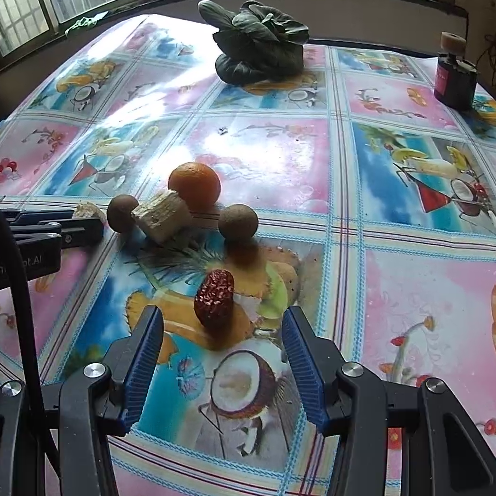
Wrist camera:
Depth-wise, of the leafy green vegetable and the red date, the nearer is the red date.
Between the red date @ (215, 297) and the flowered tablecloth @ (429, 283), the distance is 5 in.
